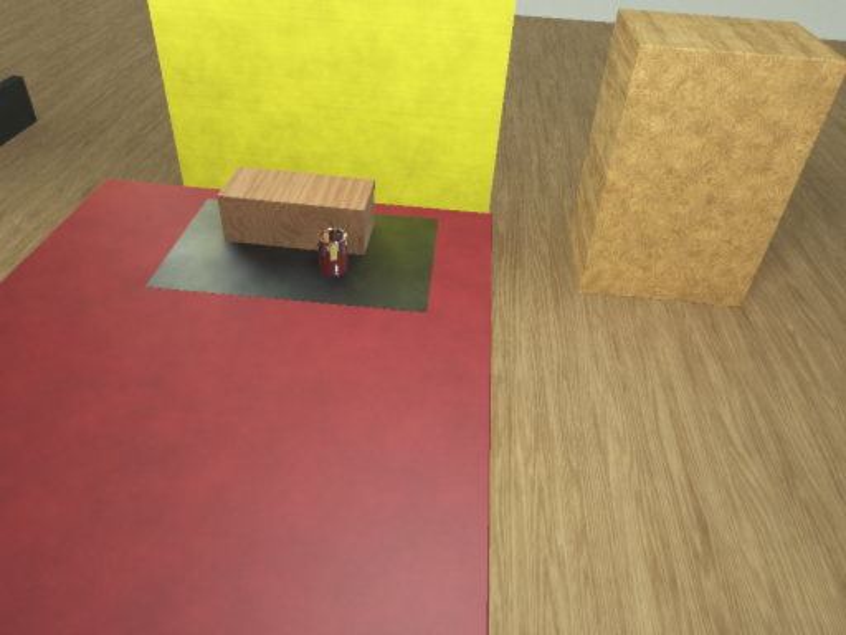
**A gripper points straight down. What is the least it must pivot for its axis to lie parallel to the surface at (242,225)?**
0 degrees

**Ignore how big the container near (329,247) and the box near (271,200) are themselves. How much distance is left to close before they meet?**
2.0 cm

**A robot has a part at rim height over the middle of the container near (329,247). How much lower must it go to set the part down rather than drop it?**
5.2 cm

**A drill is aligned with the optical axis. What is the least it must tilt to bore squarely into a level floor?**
51 degrees

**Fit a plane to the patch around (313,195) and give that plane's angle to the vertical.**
89 degrees

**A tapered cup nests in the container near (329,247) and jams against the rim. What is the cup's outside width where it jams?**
3.4 cm

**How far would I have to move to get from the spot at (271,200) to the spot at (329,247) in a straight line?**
11.8 cm

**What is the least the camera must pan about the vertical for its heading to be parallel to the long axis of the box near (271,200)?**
86 degrees

